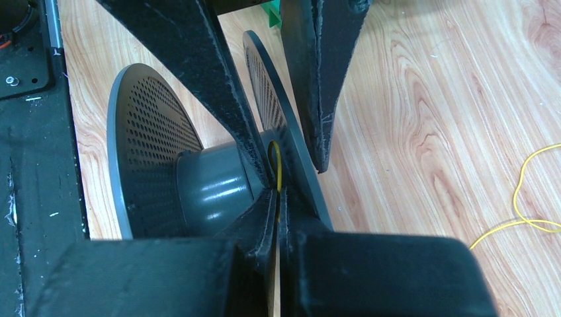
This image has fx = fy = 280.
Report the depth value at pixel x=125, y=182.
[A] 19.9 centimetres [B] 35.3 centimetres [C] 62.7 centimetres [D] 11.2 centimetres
[D] 11.2 centimetres
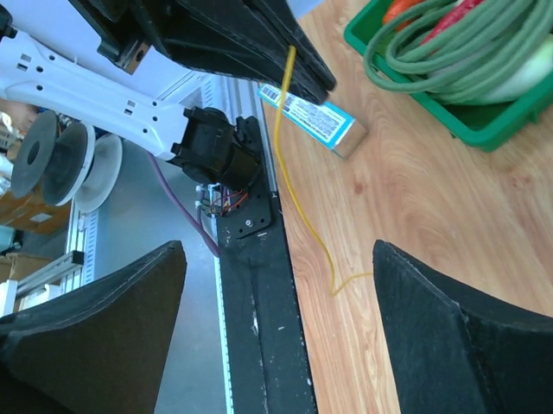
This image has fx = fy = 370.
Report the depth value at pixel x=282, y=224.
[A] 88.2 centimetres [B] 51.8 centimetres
[B] 51.8 centimetres
